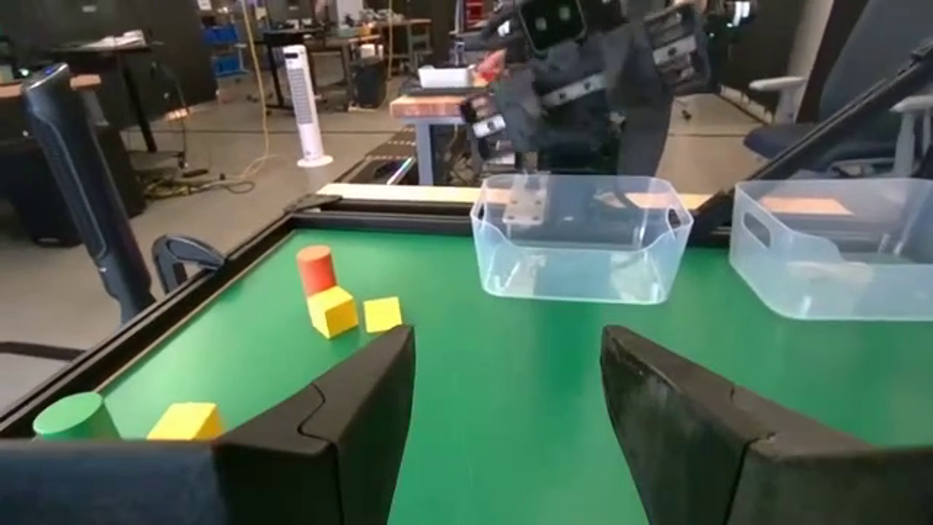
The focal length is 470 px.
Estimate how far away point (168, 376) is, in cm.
37.1
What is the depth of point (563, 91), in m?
0.354
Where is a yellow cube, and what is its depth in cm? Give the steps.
Location: (331, 306)
Endpoints: (312, 321), (353, 301)
Apparent size = sqrt((353 - 312)^2 + (321 - 301)^2) = 46 px
Real size ≈ 4.0 cm
Distance from the camera = focal length * real size / apparent size = 470 * 4.0 / 46 = 40.9 cm
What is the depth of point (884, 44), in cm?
186.9
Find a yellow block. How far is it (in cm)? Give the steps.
Location: (190, 423)
Endpoints: (159, 421), (220, 421)
Apparent size = 220 - 159 = 61 px
Real size ≈ 3.6 cm
Distance from the camera = focal length * real size / apparent size = 470 * 3.6 / 61 = 27.7 cm
